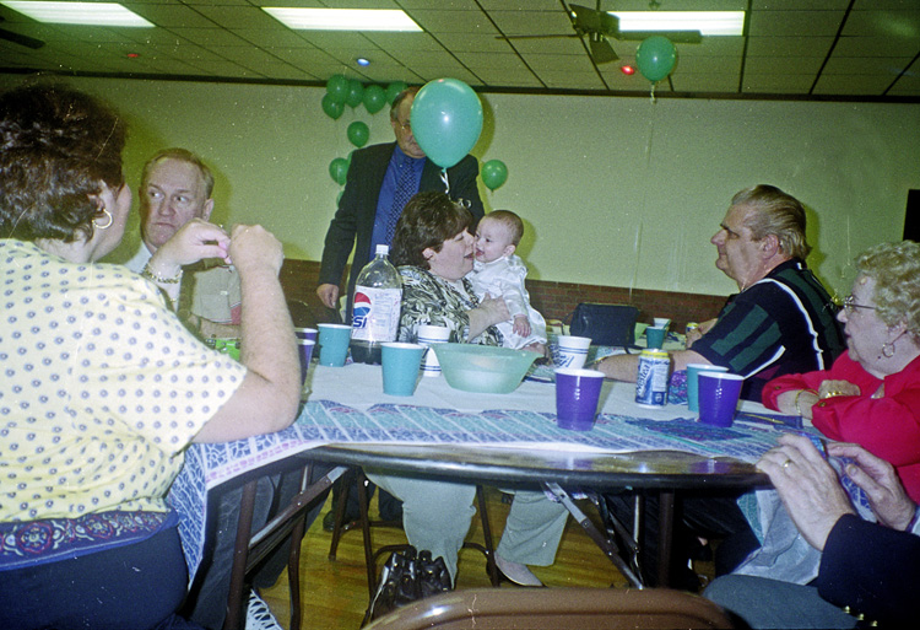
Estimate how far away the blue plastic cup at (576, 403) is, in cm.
115.5
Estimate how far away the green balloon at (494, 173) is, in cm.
700.4
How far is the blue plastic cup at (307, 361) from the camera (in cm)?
138.3
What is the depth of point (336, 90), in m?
7.027
